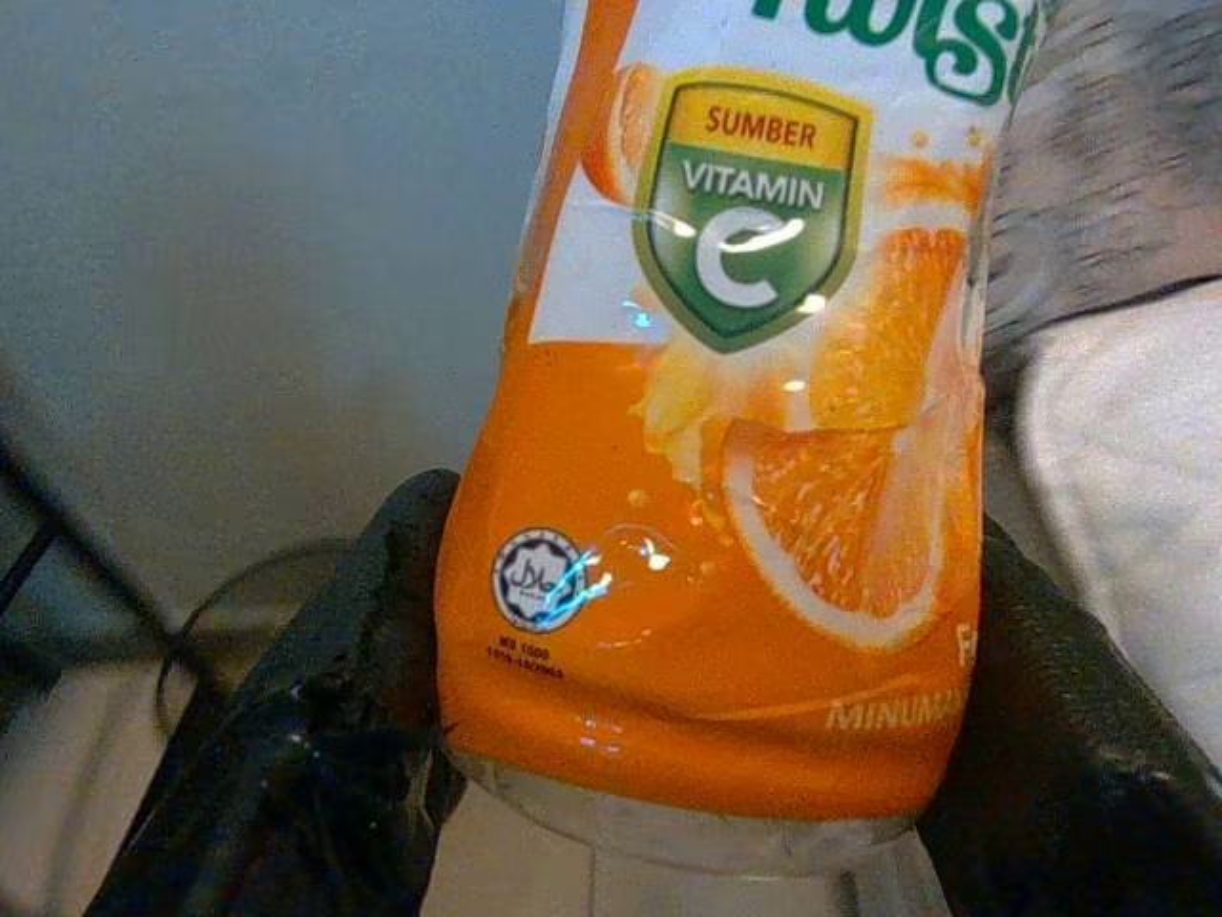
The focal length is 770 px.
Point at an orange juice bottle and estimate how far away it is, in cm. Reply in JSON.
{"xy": [711, 574], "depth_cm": 6.1}
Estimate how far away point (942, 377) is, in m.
0.066
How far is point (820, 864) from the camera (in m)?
0.066
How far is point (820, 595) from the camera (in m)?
0.062
